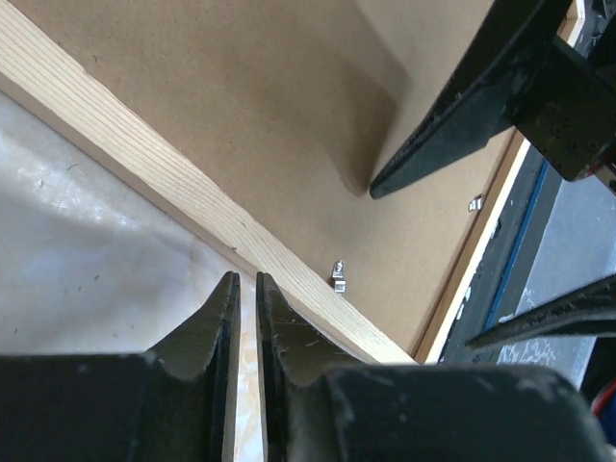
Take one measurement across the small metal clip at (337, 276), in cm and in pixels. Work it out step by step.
Physical span ≈ 1.7 cm
Edge pixels: (336, 261), (340, 294)
Span in the image = √((340 - 336)² + (294 - 261)²) = 33 px
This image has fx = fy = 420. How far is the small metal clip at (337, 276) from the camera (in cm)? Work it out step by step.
Distance = focal length × physical span / span in the image = 420 × 1.7 / 33 = 21.6 cm
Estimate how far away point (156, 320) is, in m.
0.159
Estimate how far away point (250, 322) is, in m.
0.131
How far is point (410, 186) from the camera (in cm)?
23.8
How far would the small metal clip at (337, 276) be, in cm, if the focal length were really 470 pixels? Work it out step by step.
Distance = focal length × physical span / span in the image = 470 × 1.7 / 33 = 24.2 cm
